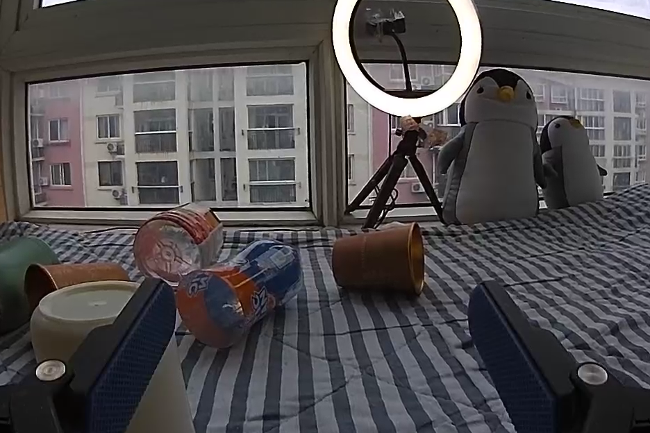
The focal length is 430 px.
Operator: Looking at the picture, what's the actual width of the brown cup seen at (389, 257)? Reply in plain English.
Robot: The physical width of the brown cup seen at (389, 257) comes out to 5.9 cm.
